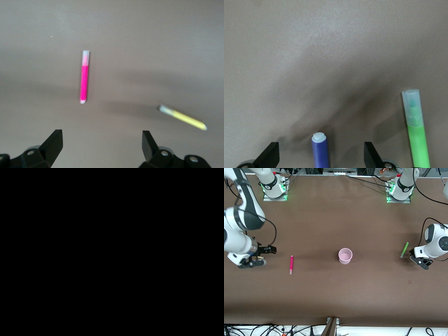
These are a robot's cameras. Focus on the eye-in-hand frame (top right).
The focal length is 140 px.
From the fingertips, the distance to the green pen at 417,138 comes to 102 mm.
Distance from the claw tips to the purple pen at 321,159 is estimated at 16 mm.
